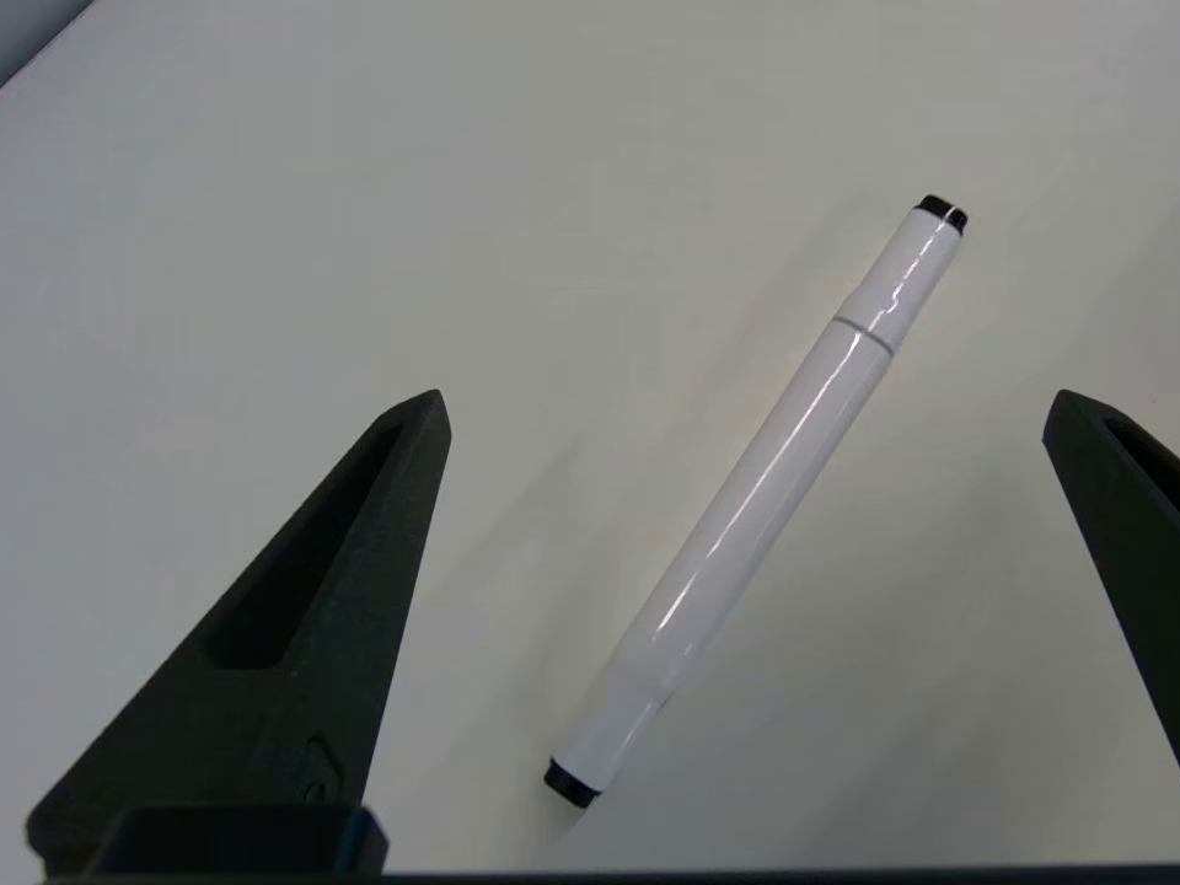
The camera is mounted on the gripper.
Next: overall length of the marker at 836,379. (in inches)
About 6 inches.
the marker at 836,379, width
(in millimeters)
About 16 millimeters.
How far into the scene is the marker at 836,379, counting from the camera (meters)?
About 0.18 meters.
